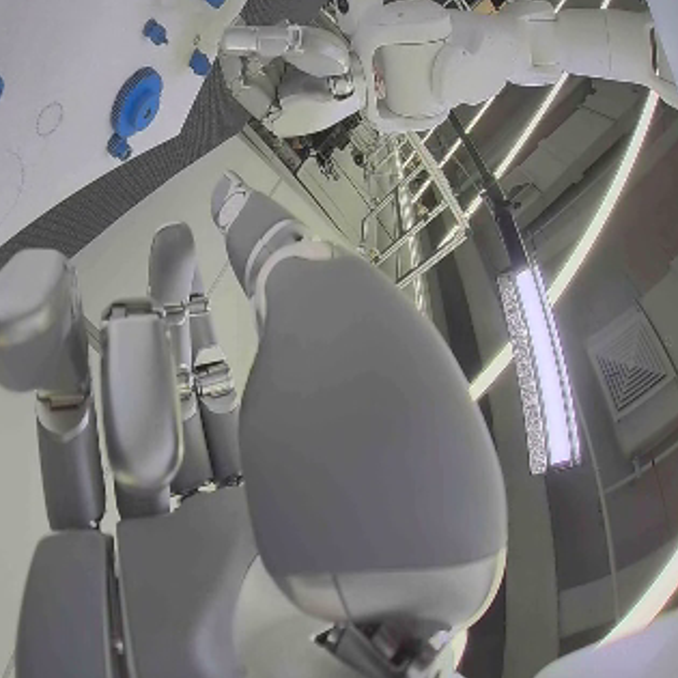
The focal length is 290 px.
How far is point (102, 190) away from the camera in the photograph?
0.248 metres

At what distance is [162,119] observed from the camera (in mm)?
272

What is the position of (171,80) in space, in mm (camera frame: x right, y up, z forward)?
(-172, 230, 229)

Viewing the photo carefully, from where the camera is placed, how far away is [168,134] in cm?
31.9

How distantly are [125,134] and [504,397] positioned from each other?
2.754 m

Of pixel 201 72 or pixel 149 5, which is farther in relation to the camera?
pixel 201 72

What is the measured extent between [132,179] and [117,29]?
23.9 cm

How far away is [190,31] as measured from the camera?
195 mm

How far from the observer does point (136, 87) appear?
17.1cm

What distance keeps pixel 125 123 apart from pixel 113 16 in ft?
0.317

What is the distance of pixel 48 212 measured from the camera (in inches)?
6.56

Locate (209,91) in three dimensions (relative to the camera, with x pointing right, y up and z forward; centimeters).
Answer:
(-18.2, 30.6, 34.7)

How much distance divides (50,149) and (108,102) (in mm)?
64

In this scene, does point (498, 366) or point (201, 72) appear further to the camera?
point (498, 366)

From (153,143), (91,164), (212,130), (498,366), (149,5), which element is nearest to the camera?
(149,5)

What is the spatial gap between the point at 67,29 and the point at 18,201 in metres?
0.119

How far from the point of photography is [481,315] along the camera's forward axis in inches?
99.08

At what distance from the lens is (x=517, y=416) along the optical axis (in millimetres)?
2214

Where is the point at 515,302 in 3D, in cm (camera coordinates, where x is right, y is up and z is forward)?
(41.8, 6.0, 63.4)

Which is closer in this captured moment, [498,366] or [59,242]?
[59,242]

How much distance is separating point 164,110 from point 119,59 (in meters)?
0.139

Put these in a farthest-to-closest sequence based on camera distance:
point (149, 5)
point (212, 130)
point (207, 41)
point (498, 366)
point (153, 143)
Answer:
point (498, 366), point (212, 130), point (153, 143), point (207, 41), point (149, 5)

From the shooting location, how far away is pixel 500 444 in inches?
88.86
